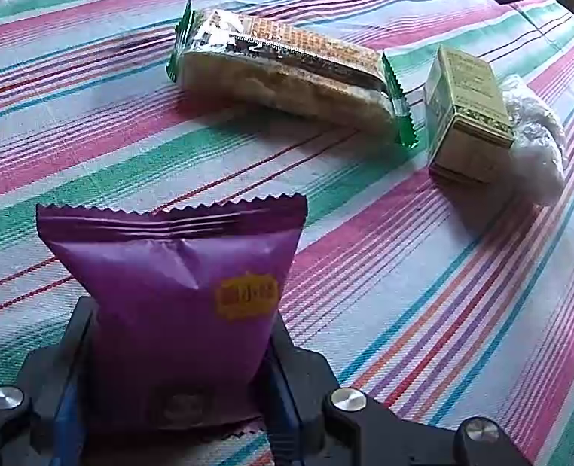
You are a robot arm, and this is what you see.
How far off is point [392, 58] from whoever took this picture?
About 25.4 cm from the camera.

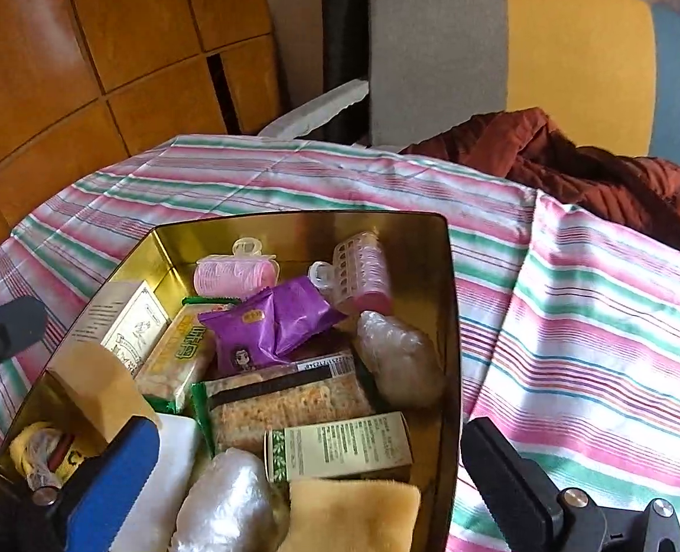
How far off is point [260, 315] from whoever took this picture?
About 23.0 cm from the camera.

